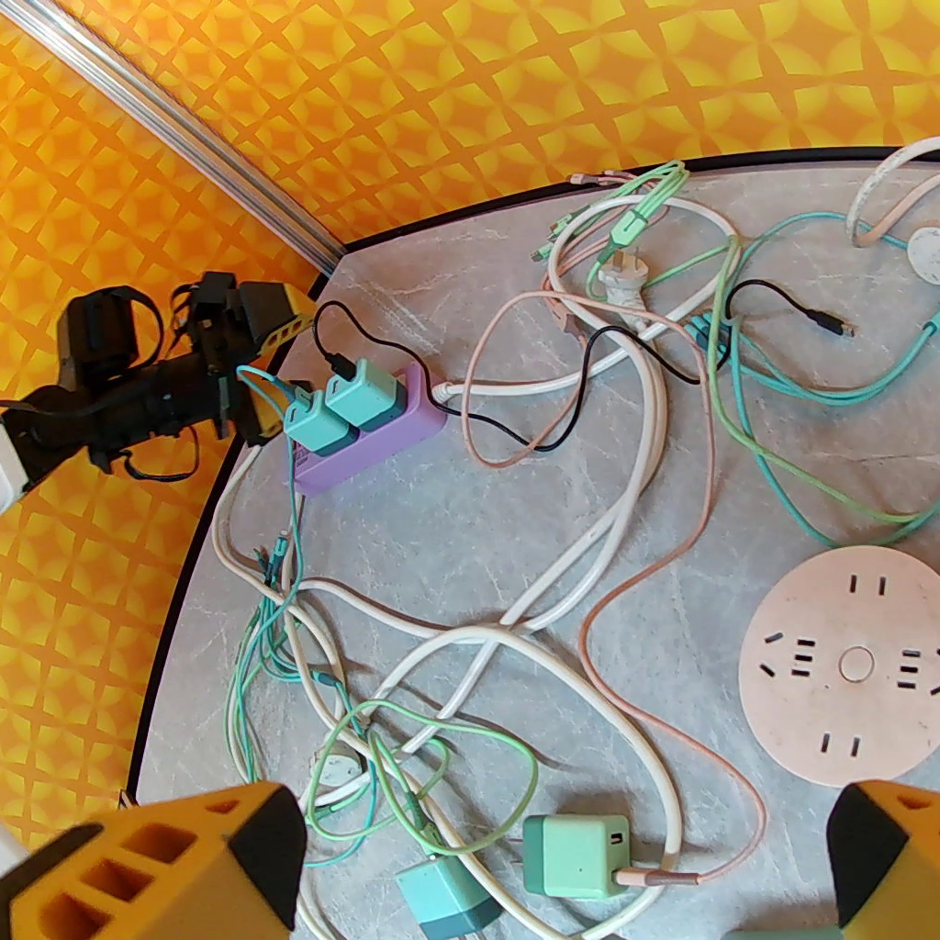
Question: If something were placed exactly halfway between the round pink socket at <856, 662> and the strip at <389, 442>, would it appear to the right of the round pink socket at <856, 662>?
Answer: no

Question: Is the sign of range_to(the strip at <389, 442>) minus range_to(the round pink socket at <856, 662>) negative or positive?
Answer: positive

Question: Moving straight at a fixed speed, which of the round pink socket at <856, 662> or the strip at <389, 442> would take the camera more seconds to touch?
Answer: the strip

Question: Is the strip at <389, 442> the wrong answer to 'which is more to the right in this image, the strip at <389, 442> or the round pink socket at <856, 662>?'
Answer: yes

